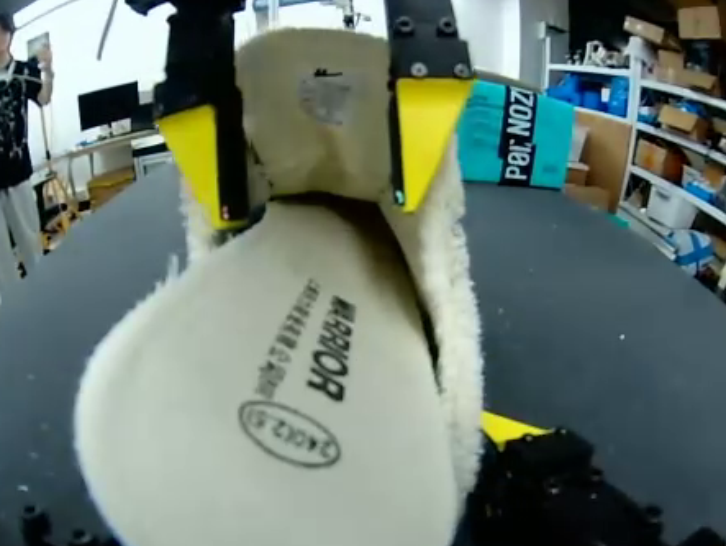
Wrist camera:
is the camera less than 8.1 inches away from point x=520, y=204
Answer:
no
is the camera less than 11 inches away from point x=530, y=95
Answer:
no
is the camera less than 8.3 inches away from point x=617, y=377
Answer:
yes
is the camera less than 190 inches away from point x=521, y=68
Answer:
yes
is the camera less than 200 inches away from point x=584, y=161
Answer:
yes
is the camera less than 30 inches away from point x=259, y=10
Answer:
no
